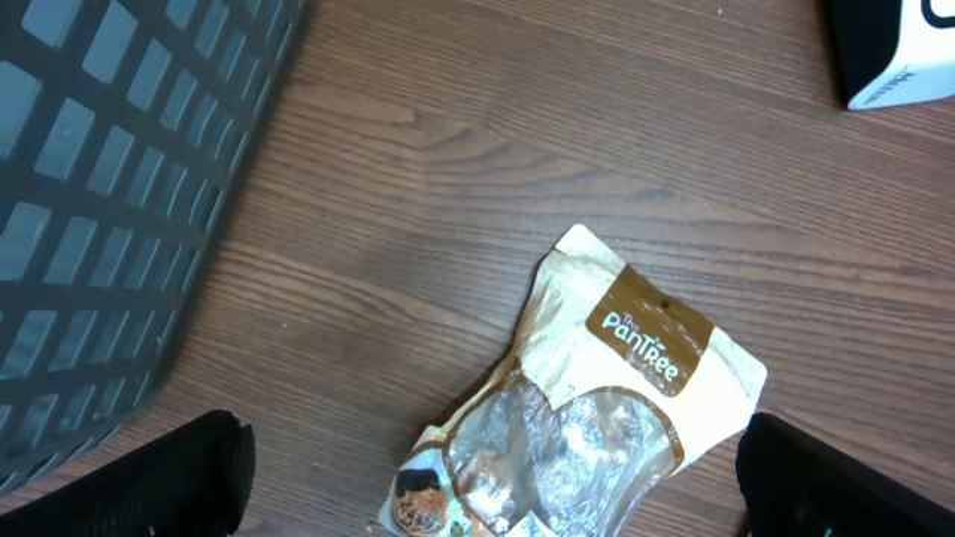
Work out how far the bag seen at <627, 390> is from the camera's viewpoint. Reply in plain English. Relative to the camera, the bag seen at <627, 390> sits at a depth of 0.286 metres.
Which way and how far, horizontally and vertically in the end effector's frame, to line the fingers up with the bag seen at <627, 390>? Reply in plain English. To center the bag seen at <627, 390> on the tool axis, the gripper moves 0.088 metres to the right and 0.118 metres down.
